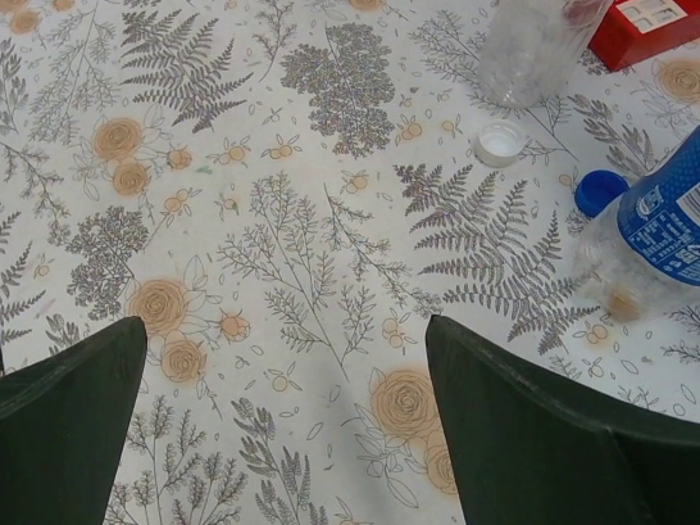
Would the blue-labelled bottle at (639, 250) be right of centre in a horizontally flipped copy of this image?

no

From the camera's perspective, should a hand pushing the white cap at (501, 141) sideways away from the gripper start on its right or left side?

left

Plotting raw top-origin pixel (x, y) centers on a standard y-up chart, which point sits nearer the chart's top, the blue-labelled bottle at (639, 250) or the white cap at (501, 141)?

the blue-labelled bottle

Suppose the picture is rotated 270 degrees clockwise. Is the blue cap at (601, 186) then in the top or bottom half?

top

If a scanner bar swept this photo starting at its right side, which would it pass over later, the white cap at (501, 141) or the blue-labelled bottle at (639, 250)?

the white cap

